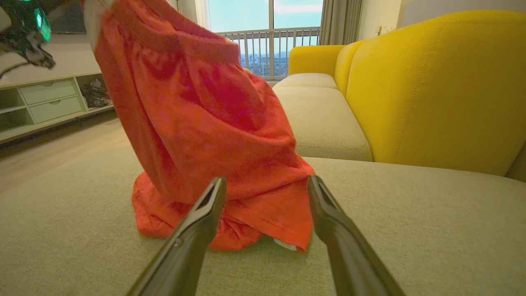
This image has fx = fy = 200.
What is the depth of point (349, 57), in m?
1.49
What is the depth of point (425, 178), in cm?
36.7
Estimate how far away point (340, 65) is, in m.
1.86
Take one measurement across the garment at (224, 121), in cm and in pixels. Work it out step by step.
Real size ≈ 17.3 cm
Edges: (131, 144), (282, 107)
Size in the image = √((282 − 131)² + (144 − 107)²) = 155 px
